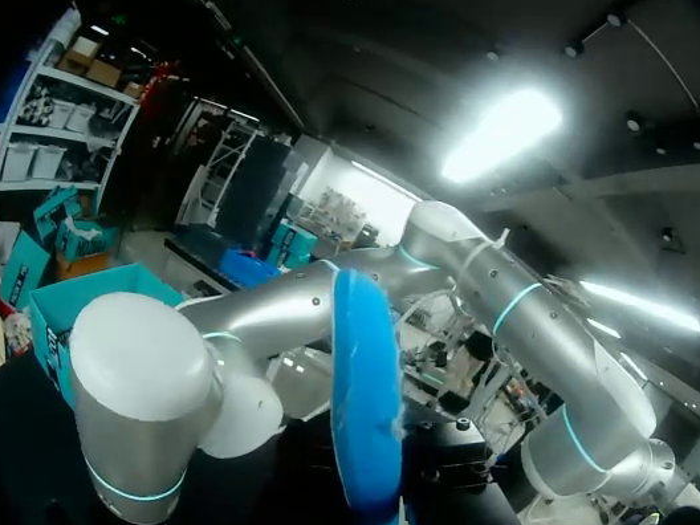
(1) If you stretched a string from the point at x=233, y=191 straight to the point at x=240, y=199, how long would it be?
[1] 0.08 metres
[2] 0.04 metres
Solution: 1
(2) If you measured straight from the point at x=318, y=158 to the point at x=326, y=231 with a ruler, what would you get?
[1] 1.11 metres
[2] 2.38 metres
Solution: 1
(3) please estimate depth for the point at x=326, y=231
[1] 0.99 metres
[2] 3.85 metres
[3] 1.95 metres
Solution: 2
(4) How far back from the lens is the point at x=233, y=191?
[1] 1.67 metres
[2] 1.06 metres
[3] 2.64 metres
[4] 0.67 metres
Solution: 1
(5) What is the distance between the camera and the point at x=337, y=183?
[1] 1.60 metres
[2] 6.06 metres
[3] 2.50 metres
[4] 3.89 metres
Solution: 4
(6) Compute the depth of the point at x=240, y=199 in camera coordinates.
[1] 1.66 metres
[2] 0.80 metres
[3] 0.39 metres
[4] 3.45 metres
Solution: 1
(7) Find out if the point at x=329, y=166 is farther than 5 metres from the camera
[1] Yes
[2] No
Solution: 2
